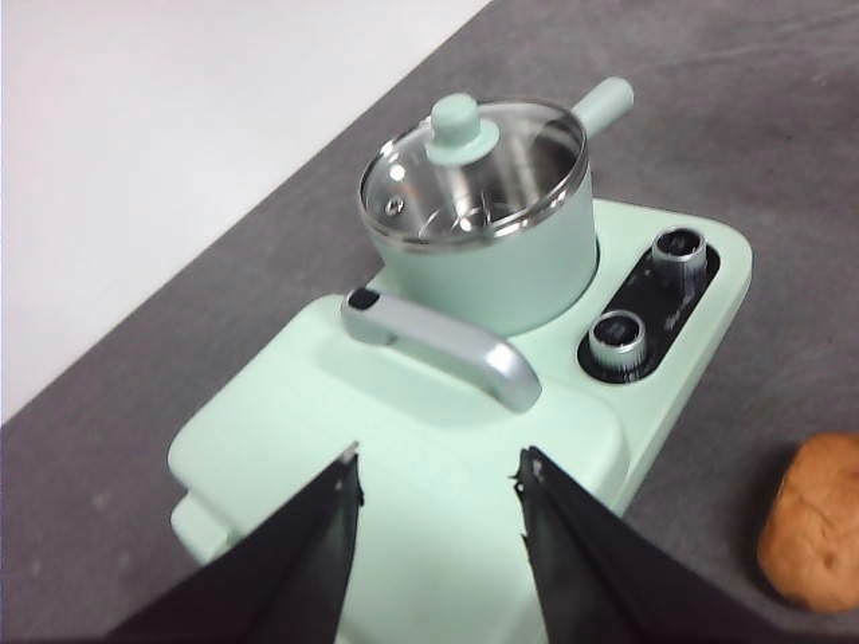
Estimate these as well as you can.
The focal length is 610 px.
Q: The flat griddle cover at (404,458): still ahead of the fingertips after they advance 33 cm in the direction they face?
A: Nope
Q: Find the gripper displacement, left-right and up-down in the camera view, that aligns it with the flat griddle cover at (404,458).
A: Left by 2 cm, down by 12 cm
